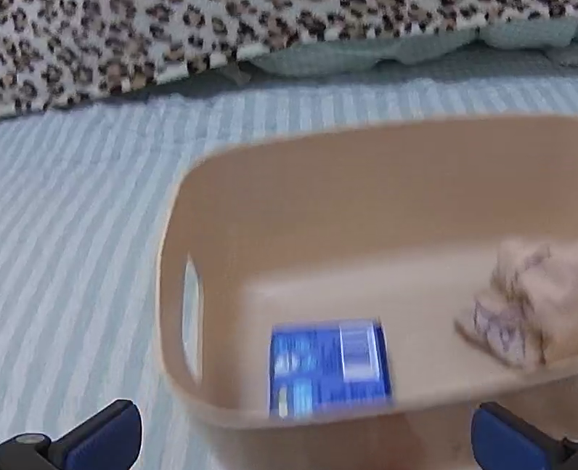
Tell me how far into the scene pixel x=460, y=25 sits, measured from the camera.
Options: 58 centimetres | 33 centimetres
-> 58 centimetres
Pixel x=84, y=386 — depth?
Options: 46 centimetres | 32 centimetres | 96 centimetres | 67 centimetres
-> 32 centimetres
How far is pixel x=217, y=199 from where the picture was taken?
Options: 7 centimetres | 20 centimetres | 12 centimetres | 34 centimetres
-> 34 centimetres
